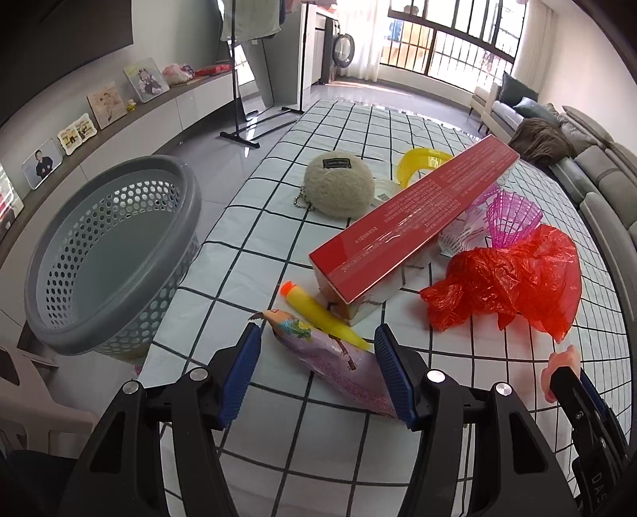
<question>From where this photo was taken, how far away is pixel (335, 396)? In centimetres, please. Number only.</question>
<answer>13.2</answer>
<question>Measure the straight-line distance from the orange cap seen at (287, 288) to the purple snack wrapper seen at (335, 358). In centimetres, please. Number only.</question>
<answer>6.1</answer>
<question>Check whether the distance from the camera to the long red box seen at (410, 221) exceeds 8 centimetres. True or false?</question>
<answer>True</answer>
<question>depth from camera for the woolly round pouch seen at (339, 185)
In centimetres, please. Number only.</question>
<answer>19.3</answer>
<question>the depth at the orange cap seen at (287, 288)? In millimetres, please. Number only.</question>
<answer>162</answer>
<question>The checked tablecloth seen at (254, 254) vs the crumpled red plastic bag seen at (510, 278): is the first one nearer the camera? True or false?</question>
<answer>False</answer>
